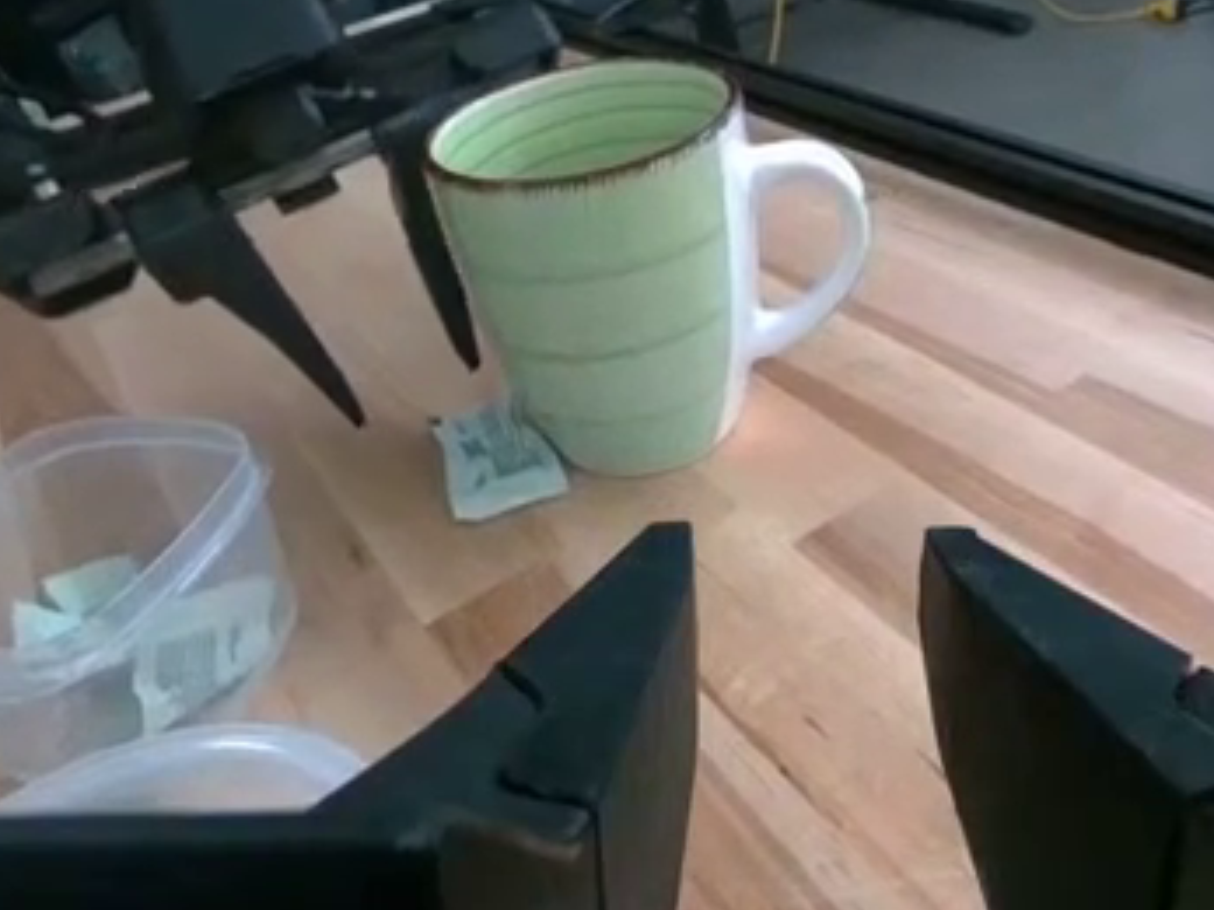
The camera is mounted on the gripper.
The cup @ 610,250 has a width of 11.3 cm.
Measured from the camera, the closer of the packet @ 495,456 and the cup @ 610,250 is the cup.
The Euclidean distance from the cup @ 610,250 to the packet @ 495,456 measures 9.8 cm.
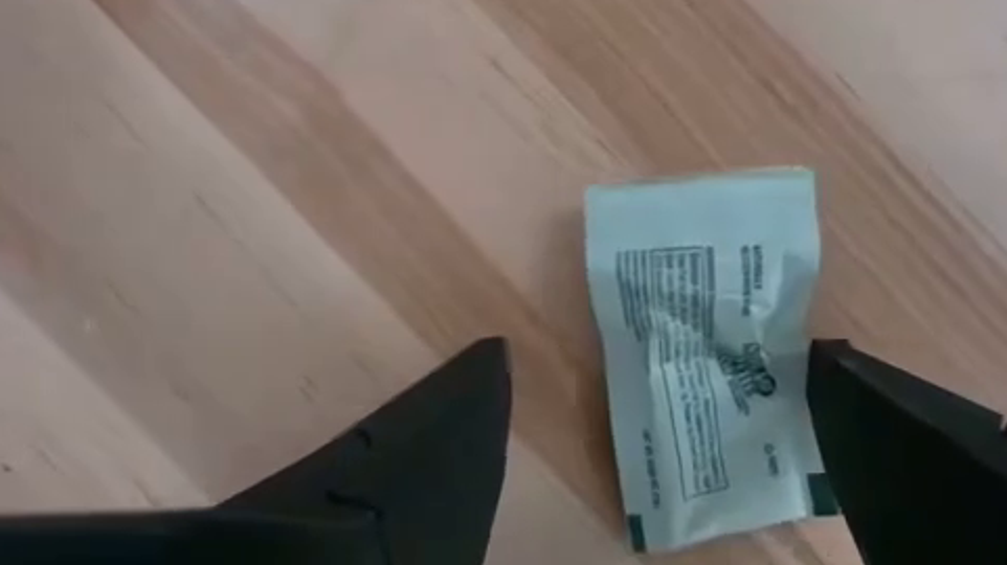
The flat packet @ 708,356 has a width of 3.0 cm.
